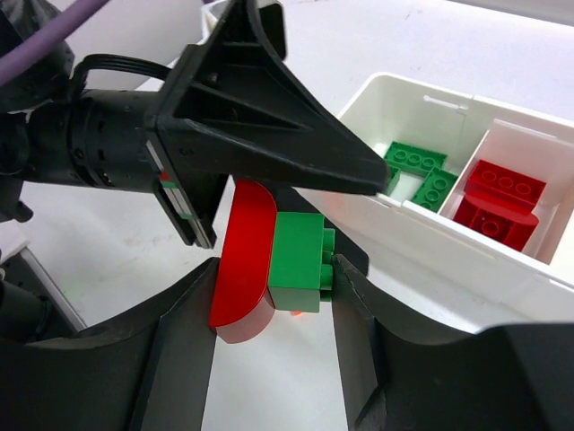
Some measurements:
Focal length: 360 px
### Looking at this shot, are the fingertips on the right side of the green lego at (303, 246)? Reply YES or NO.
NO

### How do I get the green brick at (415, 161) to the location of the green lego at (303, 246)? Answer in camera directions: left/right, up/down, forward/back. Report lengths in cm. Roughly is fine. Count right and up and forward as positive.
(-14, -7, -26)

